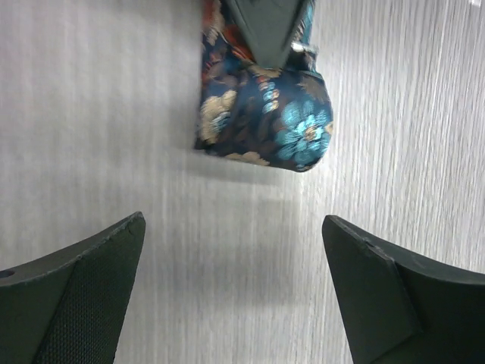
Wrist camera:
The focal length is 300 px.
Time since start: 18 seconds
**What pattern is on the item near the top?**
A floral print

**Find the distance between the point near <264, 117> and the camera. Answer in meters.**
0.134

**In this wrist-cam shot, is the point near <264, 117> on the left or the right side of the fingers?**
right

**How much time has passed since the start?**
18 seconds have passed since the start.

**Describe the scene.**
A dark item with blue and tan flowers sits near the top of the view, with a plain dark piece over part of it. The surface below is greyish with a streaky, wood-like grain. Two black gripper fingers reach in from the bottom corners.

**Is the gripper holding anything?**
No, there is nothing between the gripper's fingers.

